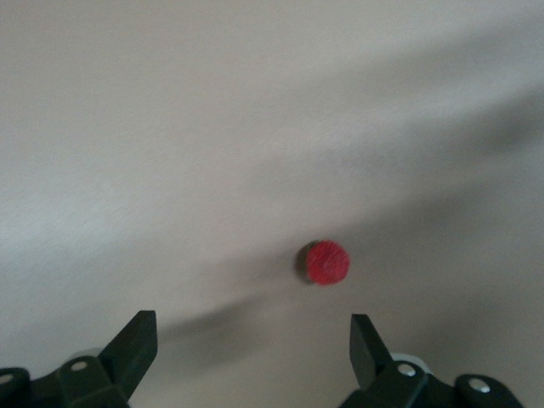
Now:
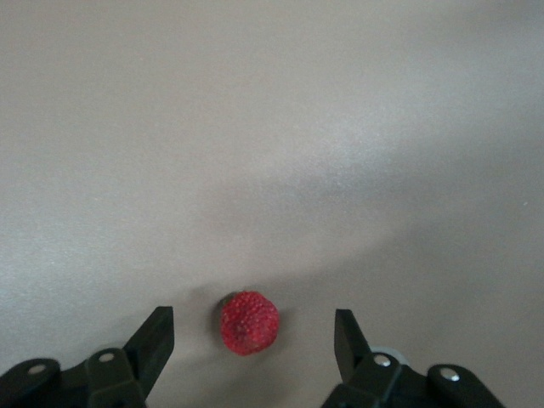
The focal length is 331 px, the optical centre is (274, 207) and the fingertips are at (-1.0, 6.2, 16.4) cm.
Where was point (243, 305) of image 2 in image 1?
[326, 249]
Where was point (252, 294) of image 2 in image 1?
[330, 242]
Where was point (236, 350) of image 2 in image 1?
[319, 281]
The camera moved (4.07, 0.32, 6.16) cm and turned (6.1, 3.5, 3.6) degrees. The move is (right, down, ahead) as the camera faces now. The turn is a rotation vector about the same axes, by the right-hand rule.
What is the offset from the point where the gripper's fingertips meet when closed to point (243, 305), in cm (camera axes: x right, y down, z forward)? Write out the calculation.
Same point in image 1: (326, 249)
Lens distortion: small
Corrected for the turn = (326, 249) rotated by (-6.1, -3.5, -3.6) degrees = (310, 282)
Disparity in x = 310 - 243 = 67 px
Pixels from centre = 310 - 274 = 36 px
Depth = (focal length * move right - pixels from centre * move ahead) / disparity = (331 * 4.07 - 36 * 6.16) / 67 = (1347.17 - 221.76) / 67 = 1125.41 / 67 = 16.8 cm
Right of the camera = (x - centre x) * depth / focal length = (243 - 274) * 16.8 / 331 = -1.6 cm
Down from the camera = (y - centre y) * depth / focal length = (305 - 207) * 16.8 / 331 = 5.0 cm
Offset = (right, down, depth) - fingertips = (-1.6, 5.0, 16.8) - (-1.0, 6.2, 16.4) = (-0.6, -1.2, 0.4) cm
Between the fingers? maybe
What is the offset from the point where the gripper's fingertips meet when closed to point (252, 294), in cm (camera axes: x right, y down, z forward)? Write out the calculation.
Same point in image 1: (330, 242)
Lens distortion: small
Corrected for the turn = (330, 242) rotated by (-6.1, -3.5, -3.6) degrees = (313, 275)
Disparity in x = 313 - 252 = 61 px
Pixels from centre = 313 - 274 = 39 px
Depth = (focal length * move right - pixels from centre * move ahead) / disparity = (331 * 4.07 - 39 * 6.16) / 61 = (1347.17 - 240.24) / 61 = 1106.93 / 61 = 18.1 cm
Right of the camera = (x - centre x) * depth / focal length = (252 - 274) * 18.1 / 331 = -1.2 cm
Down from the camera = (y - centre y) * depth / focal length = (294 - 207) * 18.1 / 331 = 4.8 cm
Offset = (right, down, depth) - fingertips = (-1.2, 4.8, 18.1) - (-1.0, 6.2, 16.4) = (-0.2, -1.4, 1.7) cm
Between the fingers? no
